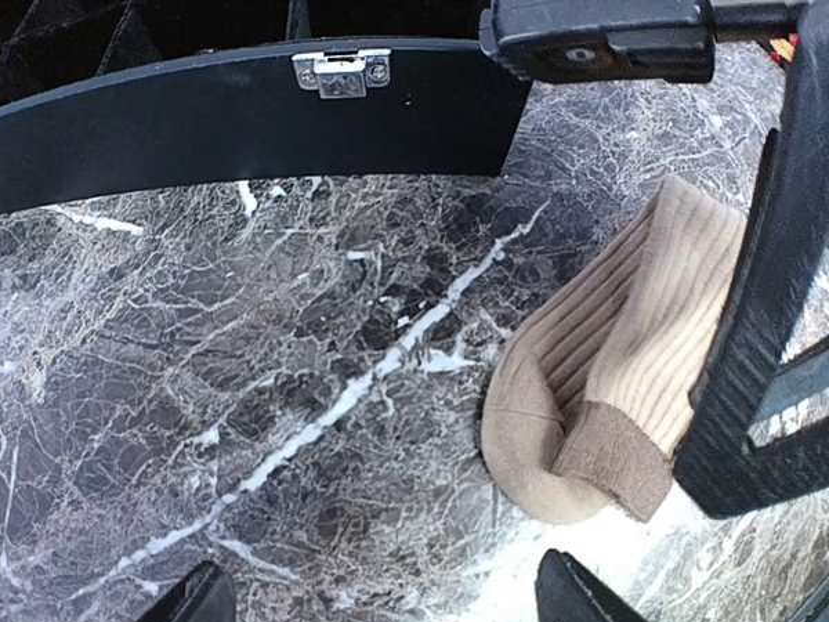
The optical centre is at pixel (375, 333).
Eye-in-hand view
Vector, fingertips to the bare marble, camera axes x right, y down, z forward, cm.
-6.1, -3.6, 9.3
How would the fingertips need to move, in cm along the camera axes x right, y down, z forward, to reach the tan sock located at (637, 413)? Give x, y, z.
9.3, -2.3, 6.2
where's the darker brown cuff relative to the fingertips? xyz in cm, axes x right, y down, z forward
8.1, -0.9, 6.3
